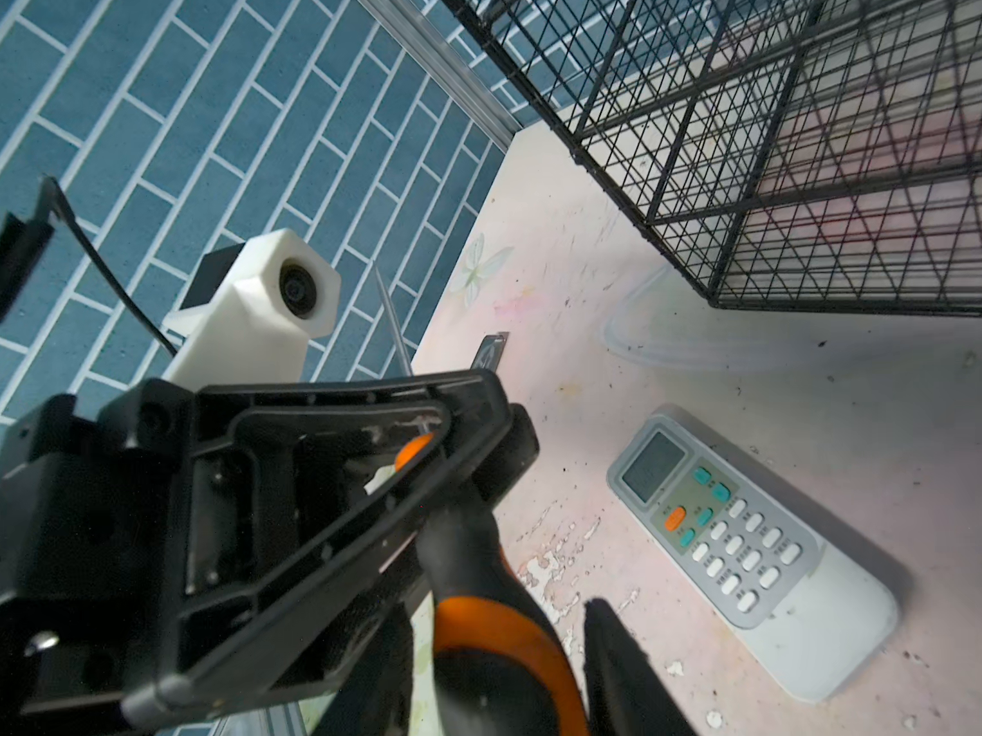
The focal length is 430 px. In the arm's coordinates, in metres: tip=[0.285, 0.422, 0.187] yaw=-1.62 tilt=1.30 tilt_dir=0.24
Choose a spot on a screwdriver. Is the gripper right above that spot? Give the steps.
Screwdriver: at (501, 643)
Going straight down, the gripper lands at: (776, 691)
Gap right in the image ≈ 0.020 m, after correcting for the viewing angle (in raw pixels, the point is left of the landing spot)
Gap up in the image ≈ -0.009 m, after correcting for the viewing angle (in raw pixels, the point is above the landing spot)
Image right, in the arm's axes = (cos(yaw), sin(yaw)) = (cos(-1.62), sin(-1.62)) = (-0.049, -0.999)
Image up, in the arm's axes = (-sin(yaw), cos(yaw)) = (0.999, -0.049)
Move = gap right × image right + gap up × image up = 0.020 × (-0.049, -0.999) + (-0.009) × (0.999, -0.049) = (-0.010, -0.020) m
New position = tip + move = (0.285, 0.422) + (-0.010, -0.020) = (0.275, 0.402) m
Length of the move = √((-0.010)² + (-0.020)²) = 0.022 m
Lined up (within 0.02 m)? 0.022 ≥ 0.02, so no
